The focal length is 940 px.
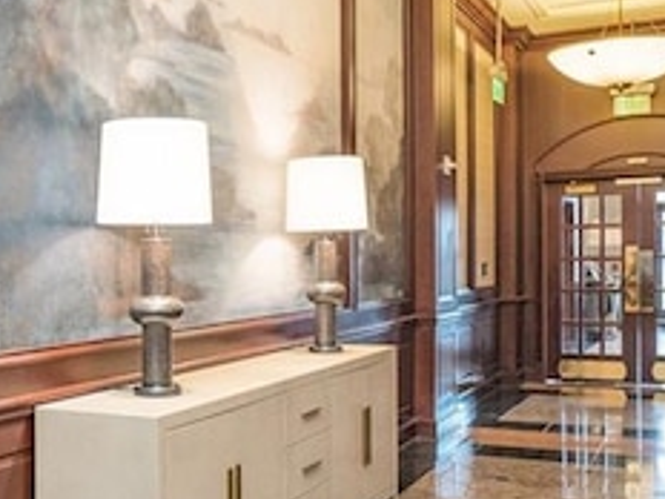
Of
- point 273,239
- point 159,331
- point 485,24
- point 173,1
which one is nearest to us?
point 159,331

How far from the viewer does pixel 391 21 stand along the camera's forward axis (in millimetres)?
7092

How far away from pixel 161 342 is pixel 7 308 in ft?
2.00

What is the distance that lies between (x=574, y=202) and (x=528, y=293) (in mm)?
1135

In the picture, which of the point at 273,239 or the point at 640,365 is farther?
the point at 640,365

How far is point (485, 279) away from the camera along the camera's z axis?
9928 millimetres

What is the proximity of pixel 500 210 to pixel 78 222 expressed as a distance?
7.84m

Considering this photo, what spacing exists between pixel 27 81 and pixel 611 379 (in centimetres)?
908

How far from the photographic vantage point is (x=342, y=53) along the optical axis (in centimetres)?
606

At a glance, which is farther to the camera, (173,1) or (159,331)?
(173,1)

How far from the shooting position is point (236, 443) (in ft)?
11.2

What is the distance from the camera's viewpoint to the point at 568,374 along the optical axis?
1114cm

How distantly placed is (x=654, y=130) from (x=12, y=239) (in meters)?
9.03

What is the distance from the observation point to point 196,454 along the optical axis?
3.11 metres

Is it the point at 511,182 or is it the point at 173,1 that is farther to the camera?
the point at 511,182

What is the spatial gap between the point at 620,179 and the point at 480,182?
6.55 feet

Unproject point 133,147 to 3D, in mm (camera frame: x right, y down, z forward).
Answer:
(-675, -343, 3092)

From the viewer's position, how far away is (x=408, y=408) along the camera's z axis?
717 cm

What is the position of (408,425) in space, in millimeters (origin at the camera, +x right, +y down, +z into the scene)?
(525, 1308, 7092)

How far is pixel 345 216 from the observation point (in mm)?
4936

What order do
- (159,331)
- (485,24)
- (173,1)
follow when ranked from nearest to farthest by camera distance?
(159,331)
(173,1)
(485,24)

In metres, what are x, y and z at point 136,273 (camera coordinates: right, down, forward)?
(-0.80, 0.10, 3.70)

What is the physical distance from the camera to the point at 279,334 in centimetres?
506
